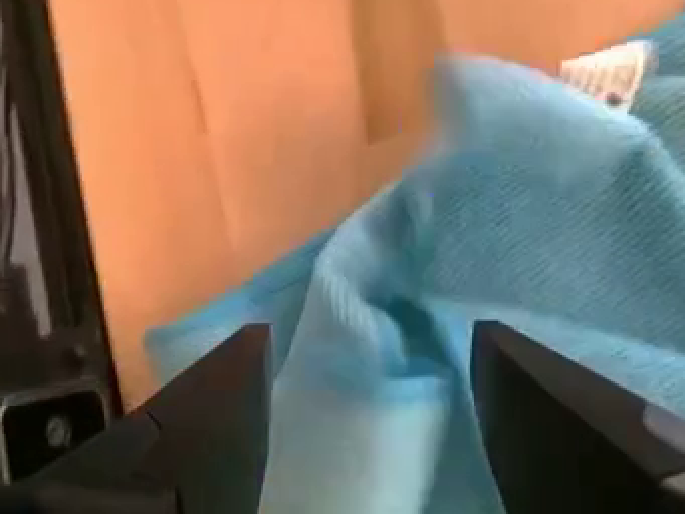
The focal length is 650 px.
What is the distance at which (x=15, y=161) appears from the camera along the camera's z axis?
0.223 meters

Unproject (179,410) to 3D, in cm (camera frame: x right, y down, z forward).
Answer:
(-1.8, 1.7, 7.2)

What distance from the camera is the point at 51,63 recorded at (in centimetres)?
22.3

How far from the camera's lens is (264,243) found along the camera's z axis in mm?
202

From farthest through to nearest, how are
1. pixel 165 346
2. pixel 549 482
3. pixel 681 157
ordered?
1. pixel 165 346
2. pixel 681 157
3. pixel 549 482

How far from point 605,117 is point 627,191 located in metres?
0.019

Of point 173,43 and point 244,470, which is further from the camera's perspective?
point 173,43

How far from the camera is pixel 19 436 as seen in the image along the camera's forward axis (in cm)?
16.9

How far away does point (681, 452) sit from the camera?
0.215ft

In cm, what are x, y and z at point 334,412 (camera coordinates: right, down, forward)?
(-0.2, 4.0, 16.8)

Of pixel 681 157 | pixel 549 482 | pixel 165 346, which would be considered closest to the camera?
pixel 549 482

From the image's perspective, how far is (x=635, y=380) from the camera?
0.160 meters

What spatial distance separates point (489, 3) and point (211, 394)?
0.507ft

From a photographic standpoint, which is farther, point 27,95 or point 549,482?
point 27,95

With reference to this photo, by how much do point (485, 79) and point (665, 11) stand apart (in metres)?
0.054

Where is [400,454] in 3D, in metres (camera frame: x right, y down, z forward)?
(0.014, 0.049, 0.164)

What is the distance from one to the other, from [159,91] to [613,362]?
15.9 cm

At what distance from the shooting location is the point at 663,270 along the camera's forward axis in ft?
0.534

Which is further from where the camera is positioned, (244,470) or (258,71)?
(258,71)

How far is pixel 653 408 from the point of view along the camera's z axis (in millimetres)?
76

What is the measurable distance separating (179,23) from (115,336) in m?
0.106

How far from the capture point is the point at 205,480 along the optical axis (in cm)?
6.6

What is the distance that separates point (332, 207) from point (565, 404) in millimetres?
128
